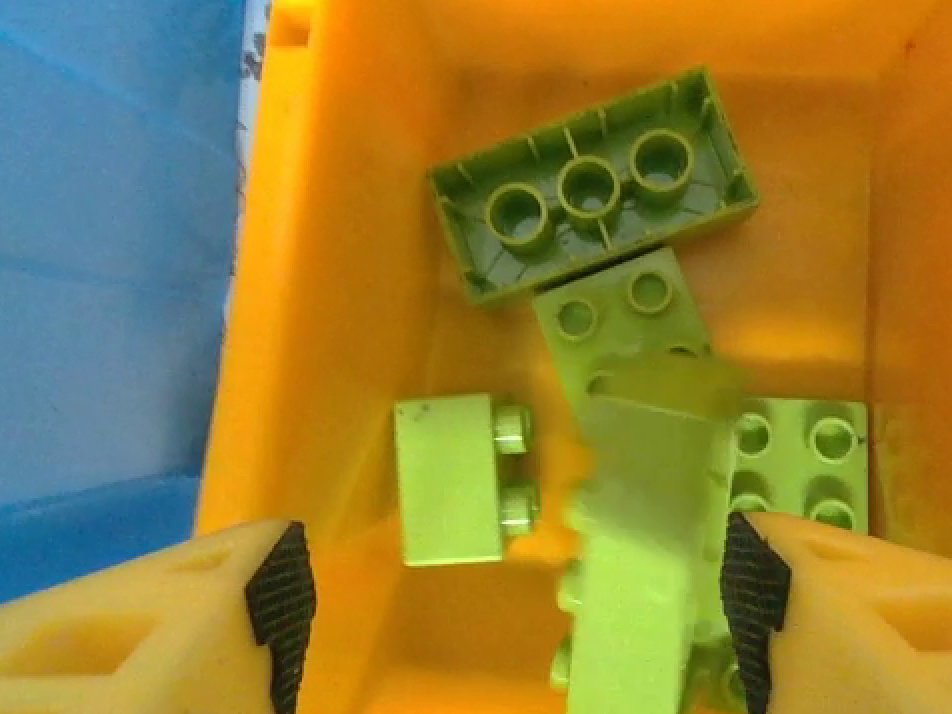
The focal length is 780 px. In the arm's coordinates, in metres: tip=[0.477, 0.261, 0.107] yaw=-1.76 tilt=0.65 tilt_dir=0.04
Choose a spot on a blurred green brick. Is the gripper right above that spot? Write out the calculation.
Blurred green brick: pixel (641, 557)
Where the gripper would land: (559, 508)
Gap right in the image ≈ 0.014 m
Gap up in the image ≈ -0.008 m
Image right, in the arm's axes = (cos(yaw), sin(yaw)) = (cos(-1.76), sin(-1.76)) = (-0.188, -0.982)
Image up, in the arm's axes = (-sin(yaw), cos(yaw)) = (0.982, -0.188)
Move = gap right · image right + gap up · image up = 0.014 · (-0.188, -0.982) + (-0.008) · (0.982, -0.188) = (-0.010, -0.012) m
Goal = tip + move = (0.477, 0.261) + (-0.010, -0.012) = (0.467, 0.249) m
Distance to move = √((-0.010)² + (-0.012)²) = 0.016 m
Lined up (within 0.02 m)? 0.016 < 0.02, so yes
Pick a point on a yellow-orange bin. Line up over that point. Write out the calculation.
Yellow-orange bin: pixel (343, 179)
Where the gripper would land: (559, 508)
Gap right in the image ≈ -0.031 m
Gap up in the image ≈ 0.055 m
Image right, in the arm's axes = (cos(yaw), sin(yaw)) = (cos(-1.76), sin(-1.76)) = (-0.188, -0.982)
Image up, in the arm's axes = (-sin(yaw), cos(yaw)) = (0.982, -0.188)
Move = gap right · image right + gap up · image up = -0.031 · (-0.188, -0.982) + 0.055 · (0.982, -0.188) = (0.060, 0.020) m
Goal = tip + move = (0.477, 0.261) + (0.060, 0.020) = (0.537, 0.281) m
Distance to move = √(0.060² + 0.020²) = 0.063 m
Lined up already (within 0.02 m)? 0.063 ≥ 0.02, so no
